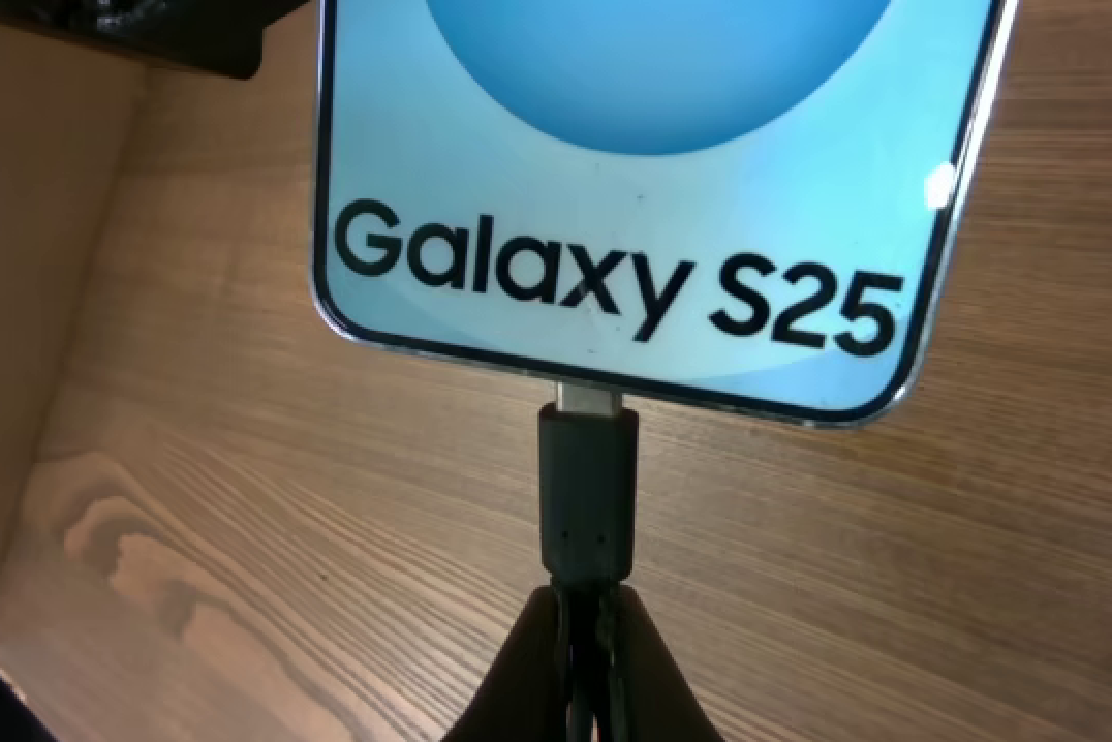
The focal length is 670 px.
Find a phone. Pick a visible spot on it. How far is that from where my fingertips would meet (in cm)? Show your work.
Where the fingertips would meet: pixel (585, 616), depth ≈ 9.5 cm
Phone: pixel (641, 189), depth ≈ 7.1 cm
Ahead = object depth - fingertip depth = 7.1 - 9.5 = -2.4 cm
Right of the fingertips ≈ 0.6 cm
Down from the fingertips ≈ -5.4 cm
Straight-line distance = √(ahead² + right² + down²) = √((-2.4)² + 0.6² + (-5.4)²) = 5.9 cm
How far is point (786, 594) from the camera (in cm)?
30.3
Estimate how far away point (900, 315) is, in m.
0.068
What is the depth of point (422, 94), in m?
0.074
